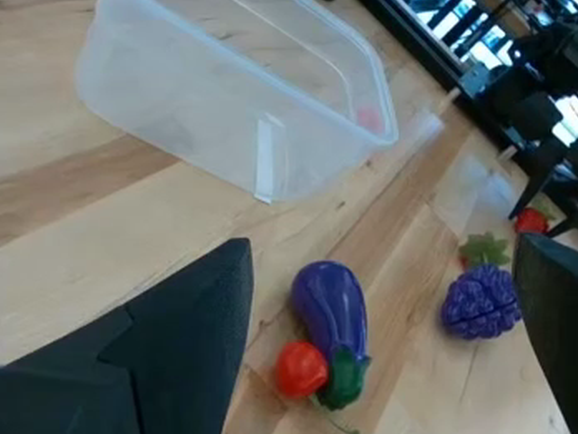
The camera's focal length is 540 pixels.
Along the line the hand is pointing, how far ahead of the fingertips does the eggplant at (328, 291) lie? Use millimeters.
Only counting the approach direction, the eggplant at (328, 291) is forward of the fingertip plane by 144 mm.
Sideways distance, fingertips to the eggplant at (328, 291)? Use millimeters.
The off-center distance of the eggplant at (328, 291) from the gripper centerline is 12 mm left.
